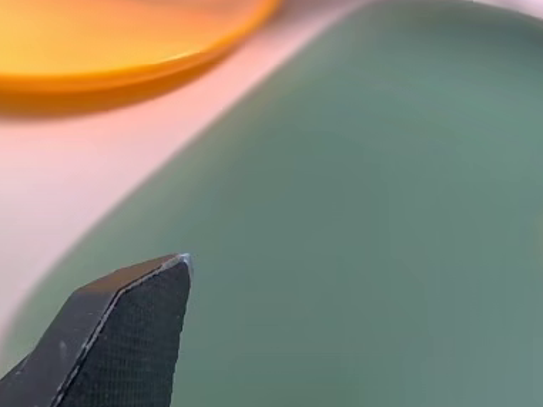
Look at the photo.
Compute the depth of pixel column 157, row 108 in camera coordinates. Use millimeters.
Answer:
The estimated depth of pixel column 157, row 108 from the camera is 247 mm.
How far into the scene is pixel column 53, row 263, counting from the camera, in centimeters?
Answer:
Looking through the camera, pixel column 53, row 263 is about 18.6 cm away.
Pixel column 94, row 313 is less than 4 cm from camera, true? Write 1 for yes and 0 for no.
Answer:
0
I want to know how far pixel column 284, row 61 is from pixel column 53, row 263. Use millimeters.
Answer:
The estimated distance from pixel column 53, row 263 to pixel column 284, row 61 is 143 mm.
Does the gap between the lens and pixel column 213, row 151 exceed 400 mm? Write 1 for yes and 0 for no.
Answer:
0
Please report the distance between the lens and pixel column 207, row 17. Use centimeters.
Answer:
Seen from the camera, pixel column 207, row 17 lies at a depth of 29.4 cm.
